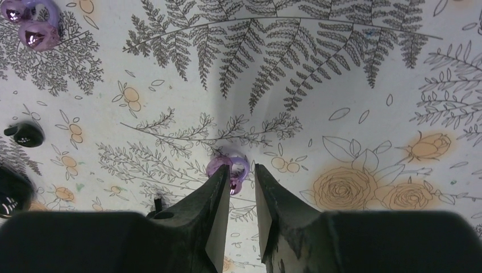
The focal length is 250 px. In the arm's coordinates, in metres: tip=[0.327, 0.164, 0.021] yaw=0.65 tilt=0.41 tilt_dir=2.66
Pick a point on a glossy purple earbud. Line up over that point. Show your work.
Glossy purple earbud: pixel (39, 35)
Going straight down, the gripper lands at: (247, 153)
Offset right in the image ≈ -0.113 m
Offset up in the image ≈ 0.075 m
Image right, in the arm's axes = (cos(yaw), sin(yaw)) = (cos(0.65), sin(0.65)) = (0.796, 0.605)
Image up, in the arm's axes = (-sin(yaw), cos(yaw)) = (-0.605, 0.796)
Move = offset right · image right + offset up · image up = -0.113 · (0.796, 0.605) + 0.075 · (-0.605, 0.796) = (-0.135, -0.009) m
New position = tip + move = (0.327, 0.164) + (-0.135, -0.009) = (0.192, 0.155) m
Distance to move = √((-0.135)² + (-0.009)²) = 0.135 m
Lined up before the move (within 0.02 m)? 0.135 ≥ 0.02, so no
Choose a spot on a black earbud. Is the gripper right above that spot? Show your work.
Black earbud: pixel (25, 132)
Going straight down, the gripper lands at: (247, 153)
Offset right in the image ≈ -0.163 m
Offset up in the image ≈ 0.007 m
Image right, in the arm's axes = (cos(yaw), sin(yaw)) = (cos(0.65), sin(0.65)) = (0.796, 0.605)
Image up, in the arm's axes = (-sin(yaw), cos(yaw)) = (-0.605, 0.796)
Move = offset right · image right + offset up · image up = -0.163 · (0.796, 0.605) + 0.007 · (-0.605, 0.796) = (-0.134, -0.093) m
New position = tip + move = (0.327, 0.164) + (-0.134, -0.093) = (0.193, 0.071) m
Distance to move = √((-0.134)² + (-0.093)²) = 0.163 m
Lined up (within 0.02 m)? 0.163 ≥ 0.02, so no
